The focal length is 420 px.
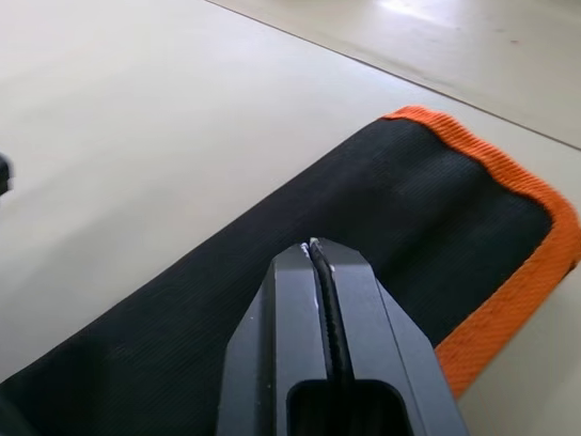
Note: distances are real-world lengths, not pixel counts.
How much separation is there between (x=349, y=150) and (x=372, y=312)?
0.274ft

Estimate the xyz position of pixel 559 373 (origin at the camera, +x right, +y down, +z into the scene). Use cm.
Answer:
(6.5, 3.8, 10.3)

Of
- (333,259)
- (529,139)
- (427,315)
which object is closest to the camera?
(333,259)

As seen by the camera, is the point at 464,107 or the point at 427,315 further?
the point at 464,107

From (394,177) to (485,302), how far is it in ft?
0.148

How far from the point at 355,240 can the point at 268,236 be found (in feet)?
0.081

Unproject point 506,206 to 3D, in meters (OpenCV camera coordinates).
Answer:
(0.065, -0.003, 0.128)

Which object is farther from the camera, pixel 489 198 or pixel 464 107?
pixel 464 107

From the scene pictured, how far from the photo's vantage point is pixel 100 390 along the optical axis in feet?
0.300

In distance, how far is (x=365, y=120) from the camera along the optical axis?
0.169 metres

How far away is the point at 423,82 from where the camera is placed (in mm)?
184

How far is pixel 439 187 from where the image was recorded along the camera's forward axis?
0.424ft

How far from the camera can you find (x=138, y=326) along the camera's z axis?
4.01 inches

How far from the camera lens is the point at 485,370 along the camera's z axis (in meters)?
0.102

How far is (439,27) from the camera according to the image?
0.695ft

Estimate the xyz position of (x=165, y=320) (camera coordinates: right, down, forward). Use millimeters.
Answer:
(-32, 26, 103)

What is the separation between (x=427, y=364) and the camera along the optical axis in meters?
0.061

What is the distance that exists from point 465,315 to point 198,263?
0.234 ft

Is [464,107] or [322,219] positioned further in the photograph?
[464,107]

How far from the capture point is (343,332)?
0.209ft

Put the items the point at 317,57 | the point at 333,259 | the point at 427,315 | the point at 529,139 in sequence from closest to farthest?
the point at 333,259, the point at 427,315, the point at 529,139, the point at 317,57

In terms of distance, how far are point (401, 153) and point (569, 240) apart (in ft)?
0.176
